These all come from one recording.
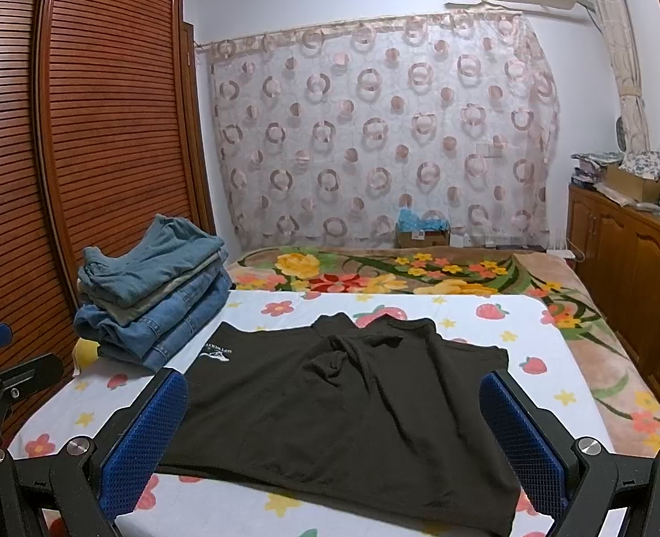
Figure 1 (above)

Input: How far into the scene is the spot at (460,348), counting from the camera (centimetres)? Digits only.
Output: 37.7
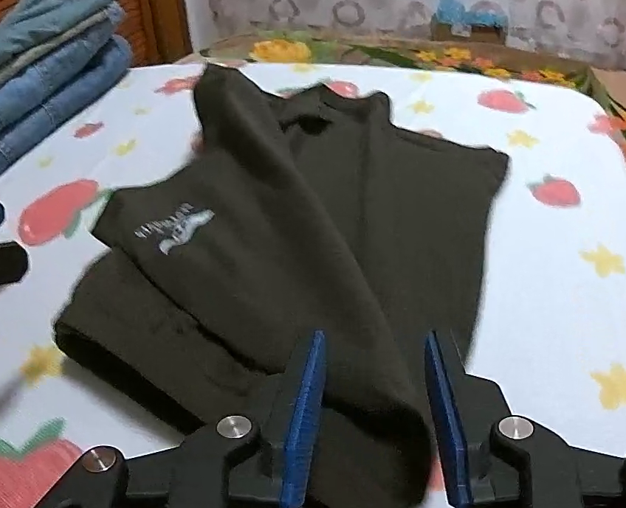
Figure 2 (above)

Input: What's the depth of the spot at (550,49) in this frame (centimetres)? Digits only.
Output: 161.6
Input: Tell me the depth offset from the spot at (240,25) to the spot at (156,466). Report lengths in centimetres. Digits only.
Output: -200.2
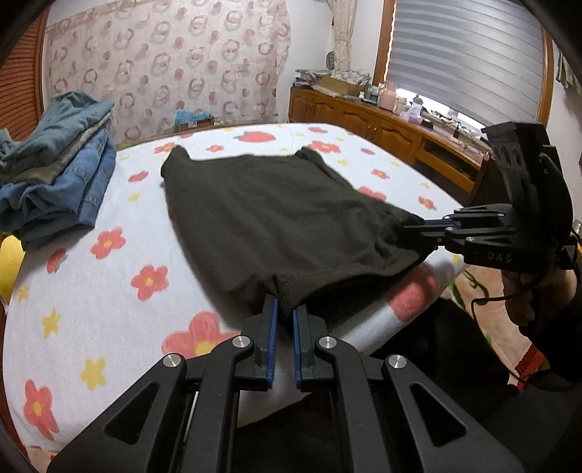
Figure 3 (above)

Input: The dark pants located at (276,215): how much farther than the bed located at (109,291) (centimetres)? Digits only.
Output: 6.7
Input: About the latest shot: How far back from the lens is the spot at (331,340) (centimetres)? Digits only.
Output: 7.8
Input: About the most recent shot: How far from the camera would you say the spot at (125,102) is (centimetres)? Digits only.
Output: 116.6
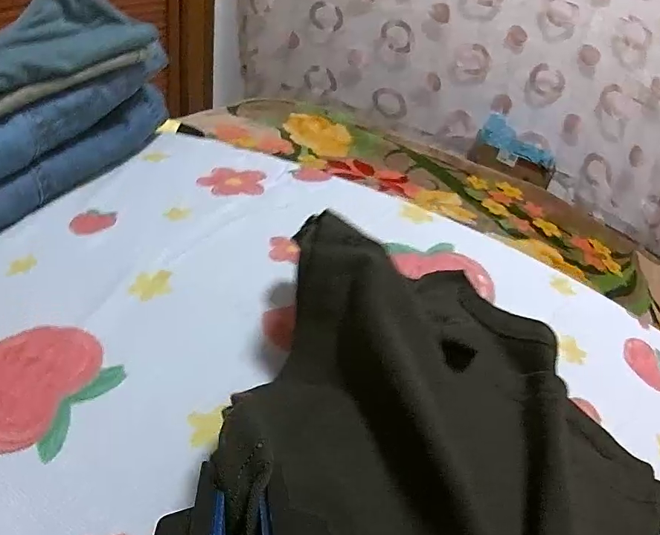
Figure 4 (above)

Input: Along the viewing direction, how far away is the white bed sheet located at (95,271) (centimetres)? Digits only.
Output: 23.6
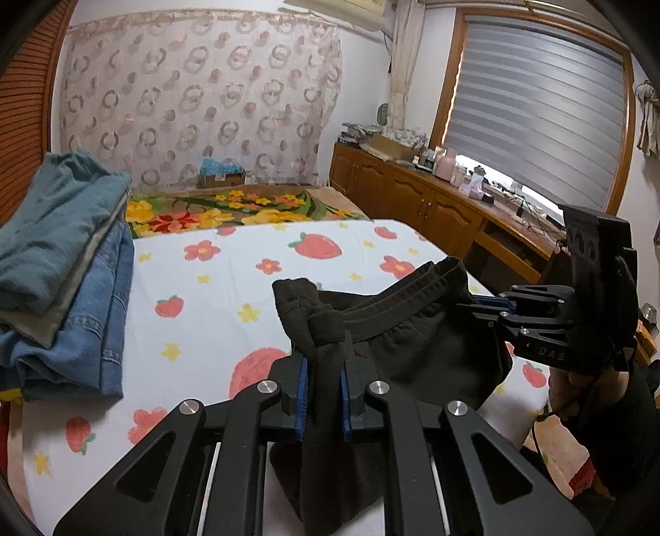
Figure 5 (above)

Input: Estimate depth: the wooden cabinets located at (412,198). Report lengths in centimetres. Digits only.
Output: 144.4
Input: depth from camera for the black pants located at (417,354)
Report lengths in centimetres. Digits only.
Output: 14.3
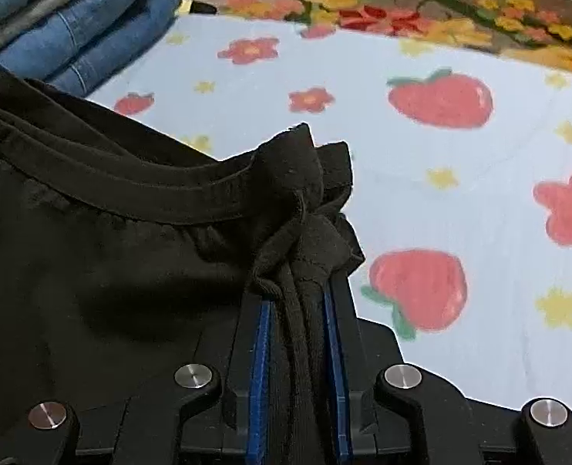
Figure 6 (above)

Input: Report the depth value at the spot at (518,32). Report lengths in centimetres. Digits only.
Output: 96.0
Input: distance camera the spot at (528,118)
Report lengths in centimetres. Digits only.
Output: 28.4
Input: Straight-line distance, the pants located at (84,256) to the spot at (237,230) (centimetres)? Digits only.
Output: 5.6
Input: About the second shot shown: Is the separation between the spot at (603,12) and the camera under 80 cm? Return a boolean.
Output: false
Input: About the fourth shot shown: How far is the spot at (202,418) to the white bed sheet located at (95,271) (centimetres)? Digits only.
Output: 11.9
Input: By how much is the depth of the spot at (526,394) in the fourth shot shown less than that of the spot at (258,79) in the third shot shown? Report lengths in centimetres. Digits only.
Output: 136.6
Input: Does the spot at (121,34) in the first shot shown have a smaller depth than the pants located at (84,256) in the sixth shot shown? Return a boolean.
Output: false
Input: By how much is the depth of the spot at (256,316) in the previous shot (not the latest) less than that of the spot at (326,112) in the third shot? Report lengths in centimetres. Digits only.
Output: 130.8
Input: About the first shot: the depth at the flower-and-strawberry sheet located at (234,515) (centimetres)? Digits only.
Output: 21.7
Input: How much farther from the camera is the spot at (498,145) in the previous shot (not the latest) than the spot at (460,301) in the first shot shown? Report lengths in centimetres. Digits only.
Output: 68.5
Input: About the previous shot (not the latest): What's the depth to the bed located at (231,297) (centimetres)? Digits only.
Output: 25.8
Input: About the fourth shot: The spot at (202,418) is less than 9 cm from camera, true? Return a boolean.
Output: false
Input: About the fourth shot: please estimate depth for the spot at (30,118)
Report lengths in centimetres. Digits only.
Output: 25.3
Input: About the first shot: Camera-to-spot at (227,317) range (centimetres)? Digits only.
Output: 53.6
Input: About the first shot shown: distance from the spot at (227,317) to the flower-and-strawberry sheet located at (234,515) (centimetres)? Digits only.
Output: 34.9
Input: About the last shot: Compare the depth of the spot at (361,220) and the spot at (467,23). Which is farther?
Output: spot at (467,23)
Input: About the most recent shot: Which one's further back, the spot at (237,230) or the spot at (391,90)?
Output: spot at (391,90)
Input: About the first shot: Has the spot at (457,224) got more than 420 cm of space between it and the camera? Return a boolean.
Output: false
